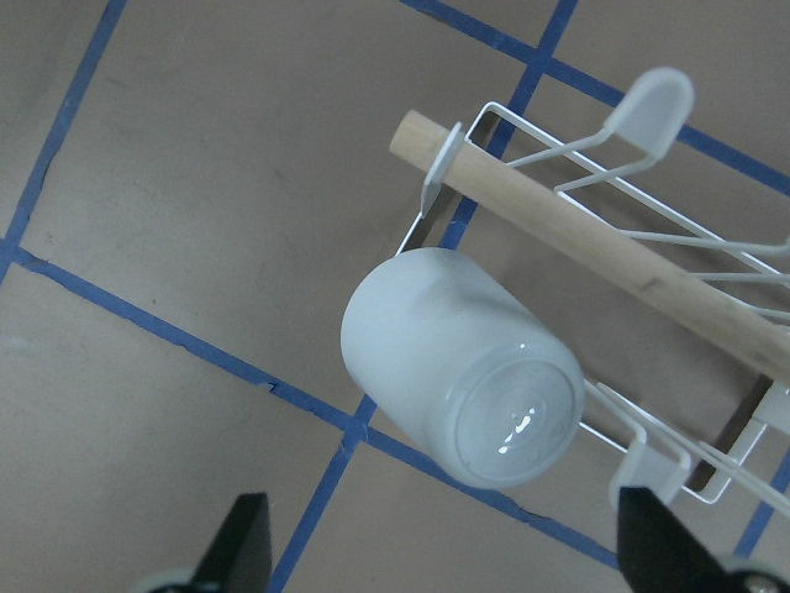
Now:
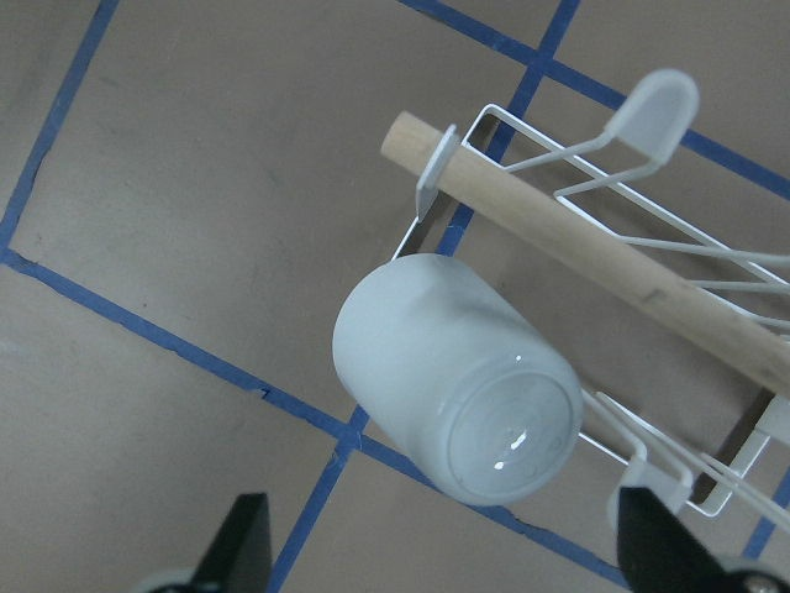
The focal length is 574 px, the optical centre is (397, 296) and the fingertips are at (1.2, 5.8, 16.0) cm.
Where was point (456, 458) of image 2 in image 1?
[463, 443]
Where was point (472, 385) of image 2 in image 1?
[478, 372]
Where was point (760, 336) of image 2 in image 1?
[755, 323]
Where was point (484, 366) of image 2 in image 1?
[489, 354]
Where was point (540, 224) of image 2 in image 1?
[542, 217]
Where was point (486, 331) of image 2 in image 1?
[491, 321]
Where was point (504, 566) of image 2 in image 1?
[508, 554]
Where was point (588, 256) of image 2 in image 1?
[588, 247]
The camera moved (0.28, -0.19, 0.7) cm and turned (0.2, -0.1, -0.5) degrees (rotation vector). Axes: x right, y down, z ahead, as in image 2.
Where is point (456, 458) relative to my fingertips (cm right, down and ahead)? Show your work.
In image 1: (463, 443)
Lens distortion: small
Corrected for the turn = (463, 443) rotated by (-0.2, 0.1, 0.5) degrees = (463, 446)
Disparity in y = 446 − 458 = -12 px
Pixels from centre = 446 − 296 = 150 px
Depth = (focal length × move down − pixels from centre × move ahead) / disparity = (574 × (-0.19) − 150 × 0.7) / (-12) = (-109.06 − 105) / (-12) = -214.06 / (-12) = 17.8 cm
Right of the camera = (x − centre x) × depth / focal length = (456 − 397) × 17.8 / 574 = 1.8 cm
Down from the camera = (y − centre y) × depth / focal length = (458 − 296) × 17.8 / 574 = 5.0 cm
From the fingertips = (right, down, depth) − fingertips = (1.8, 5.0, 17.8) − (1.2, 5.8, 16.0) = (0.6, -0.8, 1.8) cm
Between the fingers? no
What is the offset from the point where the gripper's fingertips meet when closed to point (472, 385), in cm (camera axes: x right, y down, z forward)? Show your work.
In image 1: (478, 372)
Lens distortion: small
Corrected for the turn = (478, 372) rotated by (-0.2, 0.1, 0.5) degrees = (478, 375)
Disparity in y = 375 − 385 = -10 px
Pixels from centre = 375 − 296 = 79 px
Depth = (focal length × move down − pixels from centre × move ahead) / disparity = (574 × (-0.19) − 79 × 0.7) / (-10) = (-109.06 − 55.3) / (-10) = -164.36 / (-10) = 16.4 cm
Right of the camera = (x − centre x) × depth / focal length = (472 − 397) × 16.4 / 574 = 2.1 cm
Down from the camera = (y − centre y) × depth / focal length = (385 − 296) × 16.4 / 574 = 2.5 cm
From the fingertips = (right, down, depth) − fingertips = (2.1, 2.5, 16.4) − (1.2, 5.8, 16.0) = (0.9, -3.3, 0.4) cm
Between the fingers? no
